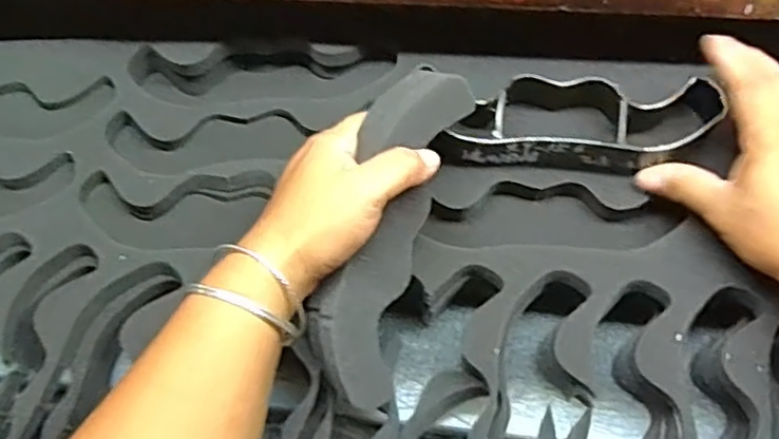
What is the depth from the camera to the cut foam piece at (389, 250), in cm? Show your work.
Edges: (438, 71), (343, 398)
True size parallel to the image plane: about 19.7 cm
Size in pixels = sqrt((438 - 343)^2 + (398 - 71)^2) = 341 px
Focal length: about 670 px
Distance = focal length * true size / size in pixels = 670 * 19.7 / 341 = 38.7 cm
